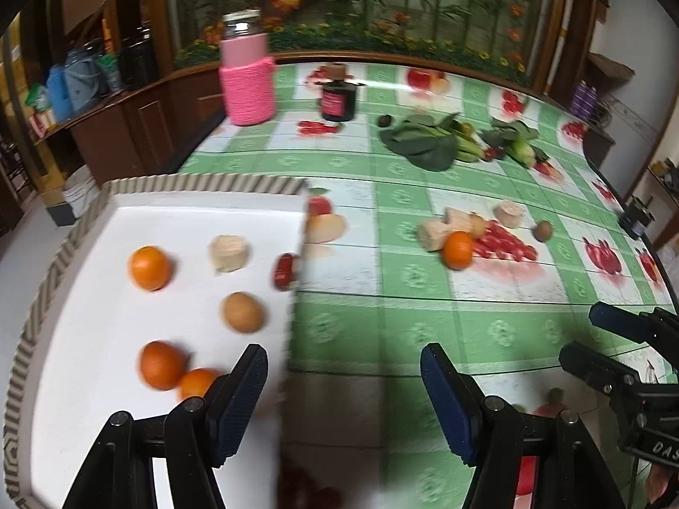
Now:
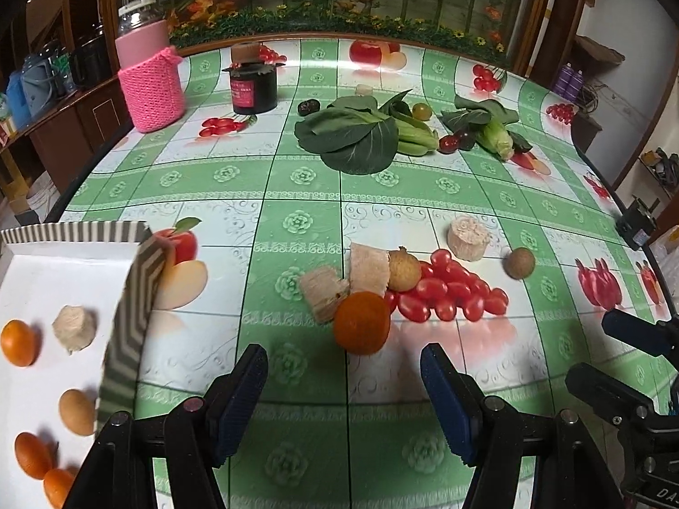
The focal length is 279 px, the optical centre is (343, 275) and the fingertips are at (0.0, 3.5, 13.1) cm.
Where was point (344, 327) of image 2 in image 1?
[454, 249]
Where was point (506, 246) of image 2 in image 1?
[533, 222]
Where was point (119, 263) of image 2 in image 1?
[268, 211]
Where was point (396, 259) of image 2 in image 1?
[473, 217]
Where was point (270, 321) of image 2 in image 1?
[397, 251]
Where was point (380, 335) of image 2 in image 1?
[469, 260]
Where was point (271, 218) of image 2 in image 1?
[383, 193]
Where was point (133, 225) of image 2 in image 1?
[295, 181]
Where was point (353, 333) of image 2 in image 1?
[461, 253]
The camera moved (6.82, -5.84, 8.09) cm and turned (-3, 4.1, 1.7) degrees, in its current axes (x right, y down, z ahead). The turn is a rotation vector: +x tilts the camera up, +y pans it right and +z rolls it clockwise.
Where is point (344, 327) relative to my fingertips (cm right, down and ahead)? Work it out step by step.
Same point in image 1: (454, 249)
Lens distortion: small
With the camera's turn undone = (454, 249) rotated by (3, -4.1, -1.7) degrees = (431, 232)
Shift in y = 232 − 327 = -95 px
Pixels from centre = 232 − 275 = -43 px
Depth = (focal length × move down − pixels from centre × move ahead) ÷ shift = (279 × (-5.84) − (-43) × 8.09) ÷ (-95) = (-1629.36 − (-347.87)) ÷ (-95) = -1281.49 ÷ (-95) = 13.5 cm
Right of the camera = (x − centre x) × depth ÷ focal length = (344 − 343) × 13.5 ÷ 279 = 0.0 cm
Down from the camera = (y − centre y) × depth ÷ focal length = (327 − 275) × 13.5 ÷ 279 = 2.5 cm
Offset = (right, down, depth) − fingertips = (0.0, 2.5, 13.5) − (0.0, 3.5, 13.1) = (0.0, -1.0, 0.4) cm
Would closing now pinch that exact spot? maybe
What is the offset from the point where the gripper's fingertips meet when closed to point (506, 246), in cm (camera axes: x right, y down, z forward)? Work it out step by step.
Same point in image 1: (533, 222)
Lens distortion: too large to triangulate
Estimated depth ≈ 19.6 cm
Right of the camera ≈ 13.1 cm
Down from the camera ≈ -2.3 cm
Offset = (right, down, depth) − fingertips = (13.1, -2.3, 19.6) − (0.0, 3.5, 13.1) = (13.1, -5.8, 6.5) cm
Would closing now pinch that exact spot? no
